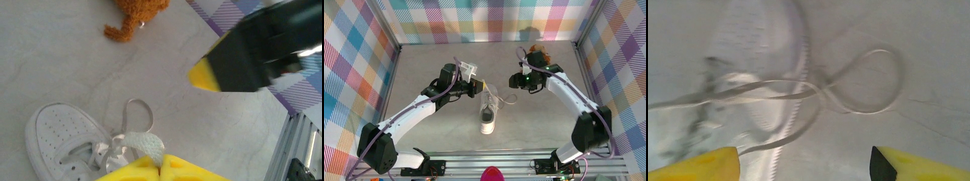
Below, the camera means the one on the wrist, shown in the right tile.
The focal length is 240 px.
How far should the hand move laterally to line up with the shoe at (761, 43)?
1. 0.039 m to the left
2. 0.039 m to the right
1
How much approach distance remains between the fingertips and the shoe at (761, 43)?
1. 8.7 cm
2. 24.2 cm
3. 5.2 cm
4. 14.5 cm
4
